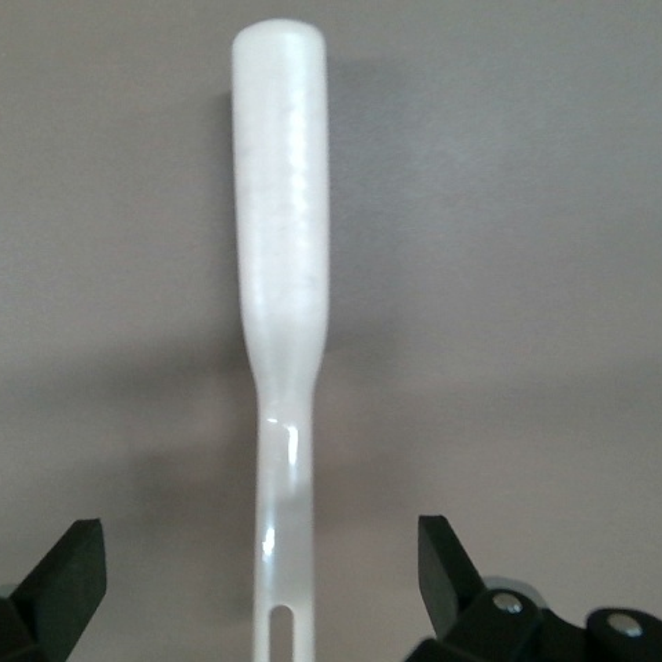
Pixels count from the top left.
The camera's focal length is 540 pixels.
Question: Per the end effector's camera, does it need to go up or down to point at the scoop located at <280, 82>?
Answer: up

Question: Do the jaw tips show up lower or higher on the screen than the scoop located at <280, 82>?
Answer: lower

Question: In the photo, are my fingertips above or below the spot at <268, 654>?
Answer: above

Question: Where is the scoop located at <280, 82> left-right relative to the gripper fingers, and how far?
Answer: right by 0.5 cm

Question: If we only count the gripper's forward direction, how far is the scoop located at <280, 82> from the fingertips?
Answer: 5.0 cm

